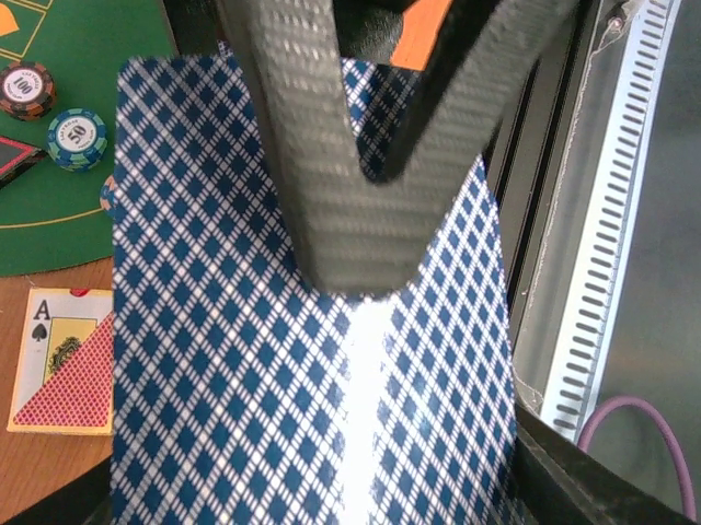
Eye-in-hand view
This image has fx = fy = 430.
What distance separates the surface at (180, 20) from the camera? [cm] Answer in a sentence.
The estimated depth of the surface at (180, 20) from the camera is 9.8 centimetres.
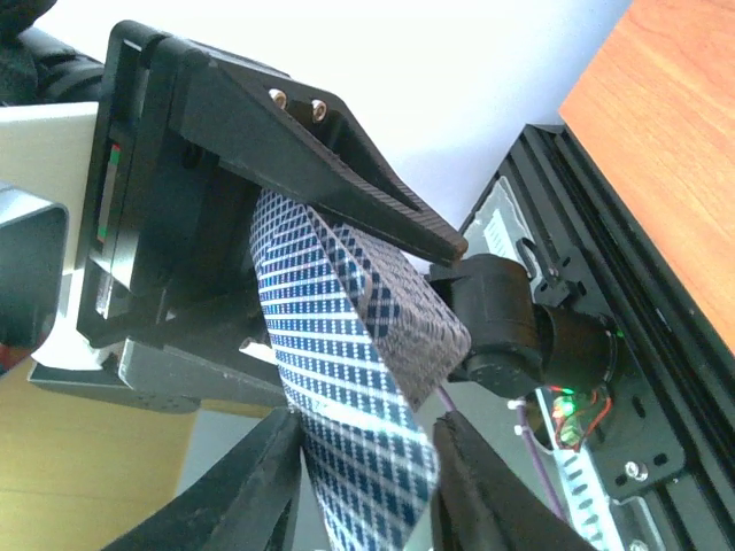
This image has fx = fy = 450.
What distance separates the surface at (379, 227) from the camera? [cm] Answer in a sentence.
The estimated depth of the surface at (379, 227) from the camera is 11.1 centimetres.
